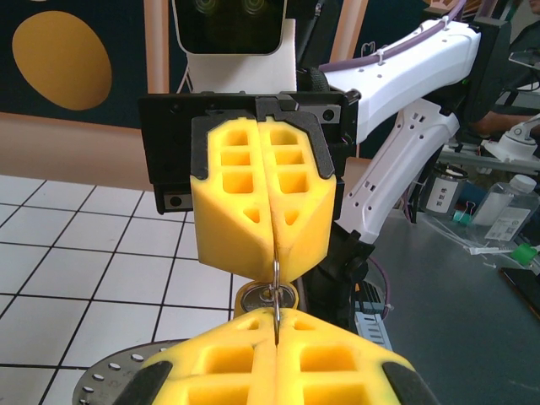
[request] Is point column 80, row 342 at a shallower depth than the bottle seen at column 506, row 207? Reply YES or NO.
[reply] YES
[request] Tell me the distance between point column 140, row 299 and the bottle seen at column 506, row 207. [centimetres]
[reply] ~73.4 centimetres
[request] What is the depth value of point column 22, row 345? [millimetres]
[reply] ~410 millimetres
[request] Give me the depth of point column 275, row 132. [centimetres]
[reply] ~13.2 centimetres
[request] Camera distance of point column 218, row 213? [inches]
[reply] ~4.1 inches
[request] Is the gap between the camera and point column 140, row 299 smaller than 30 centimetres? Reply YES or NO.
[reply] NO
